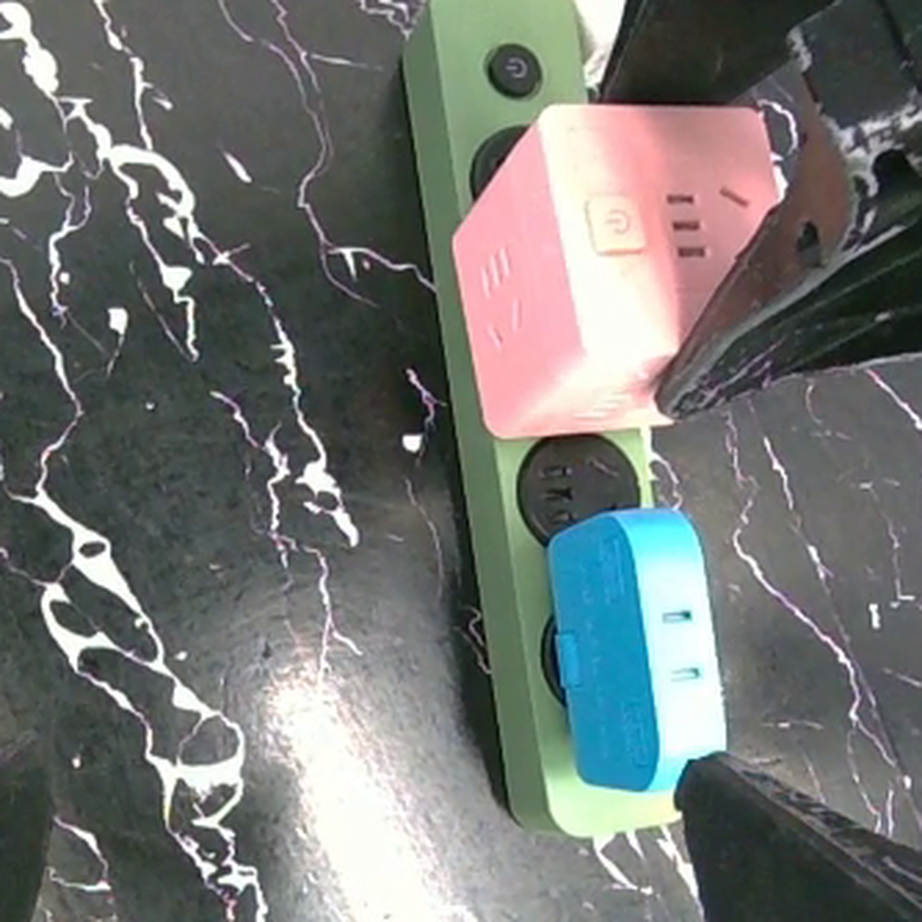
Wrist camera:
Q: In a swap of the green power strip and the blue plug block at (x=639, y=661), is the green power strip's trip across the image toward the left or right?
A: right
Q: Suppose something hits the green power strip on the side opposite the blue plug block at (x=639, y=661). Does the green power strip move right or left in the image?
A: right
